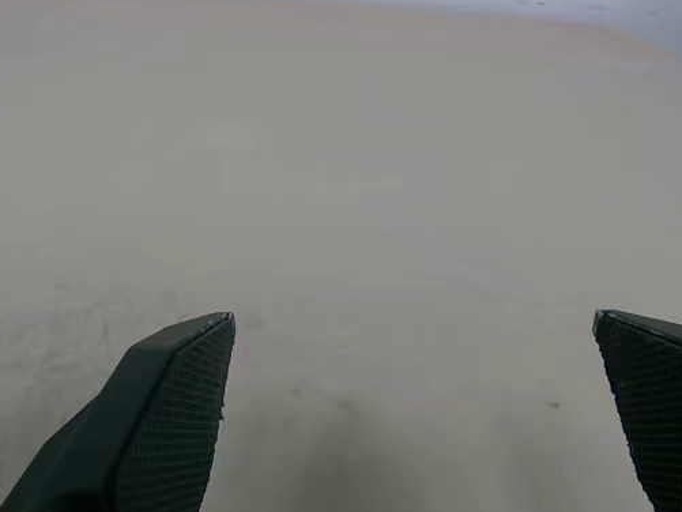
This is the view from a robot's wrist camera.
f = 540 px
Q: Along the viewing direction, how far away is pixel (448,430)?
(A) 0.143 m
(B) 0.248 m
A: A
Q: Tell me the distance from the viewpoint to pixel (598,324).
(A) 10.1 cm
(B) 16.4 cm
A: A
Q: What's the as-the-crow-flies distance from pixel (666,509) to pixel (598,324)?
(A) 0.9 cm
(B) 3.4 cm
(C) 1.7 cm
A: B
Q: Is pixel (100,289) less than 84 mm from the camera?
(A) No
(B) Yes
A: A
